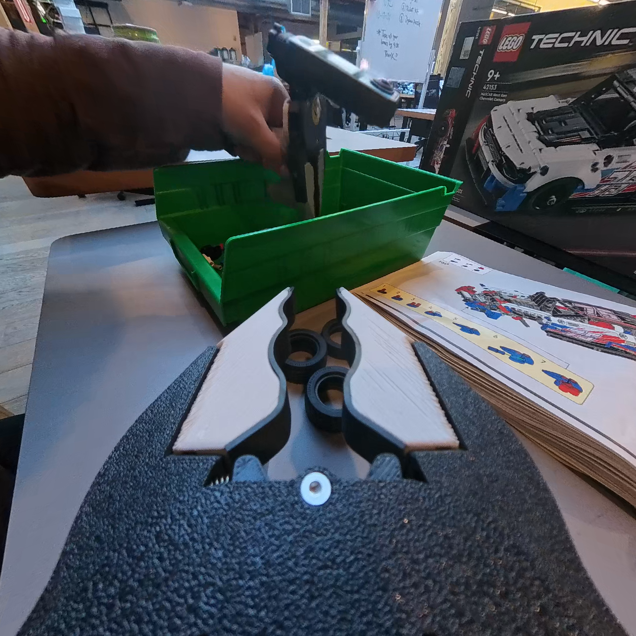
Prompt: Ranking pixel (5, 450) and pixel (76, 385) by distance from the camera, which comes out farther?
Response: Pixel (5, 450)

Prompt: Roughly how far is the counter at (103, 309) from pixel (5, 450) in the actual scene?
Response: 18.7 centimeters

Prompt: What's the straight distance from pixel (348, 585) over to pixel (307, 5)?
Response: 750.1 centimeters

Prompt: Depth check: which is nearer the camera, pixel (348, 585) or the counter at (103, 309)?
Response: Pixel (348, 585)

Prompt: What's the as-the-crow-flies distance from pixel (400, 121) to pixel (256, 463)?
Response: 487.4 centimeters

